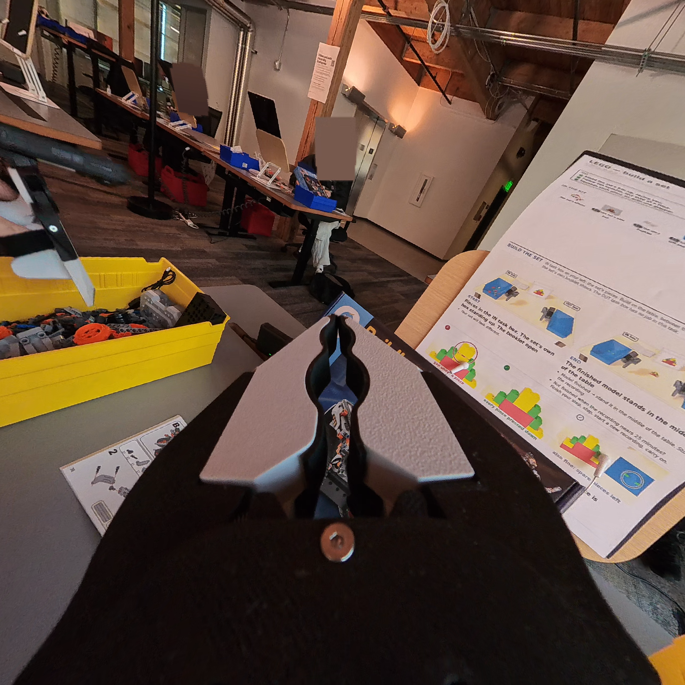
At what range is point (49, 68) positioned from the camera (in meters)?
4.255

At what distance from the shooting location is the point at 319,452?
0.073 m

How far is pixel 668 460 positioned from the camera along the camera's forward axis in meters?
0.280

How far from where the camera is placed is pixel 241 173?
2241mm

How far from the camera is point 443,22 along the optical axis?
341.9 centimetres

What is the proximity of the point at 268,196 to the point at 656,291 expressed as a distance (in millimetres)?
2285

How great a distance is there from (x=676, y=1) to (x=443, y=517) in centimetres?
513.9

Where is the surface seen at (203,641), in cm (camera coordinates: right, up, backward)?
(-1.9, -4.2, -4.0)

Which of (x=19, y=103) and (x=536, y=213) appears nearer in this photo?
(x=536, y=213)

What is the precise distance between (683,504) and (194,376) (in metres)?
0.608

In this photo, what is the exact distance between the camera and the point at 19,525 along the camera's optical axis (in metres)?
0.258

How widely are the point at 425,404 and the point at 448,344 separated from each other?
326 mm

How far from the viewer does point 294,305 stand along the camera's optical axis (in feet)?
7.820

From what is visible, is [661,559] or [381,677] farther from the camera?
[661,559]

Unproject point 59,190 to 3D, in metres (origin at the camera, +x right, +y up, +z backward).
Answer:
(-2.423, 1.300, -2.456)

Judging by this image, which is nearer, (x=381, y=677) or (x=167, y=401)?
(x=381, y=677)

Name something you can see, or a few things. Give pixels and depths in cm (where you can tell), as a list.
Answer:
- desk (44,519): 26.7 cm
- blue box (344,315)

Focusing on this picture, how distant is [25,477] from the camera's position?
11.26 inches
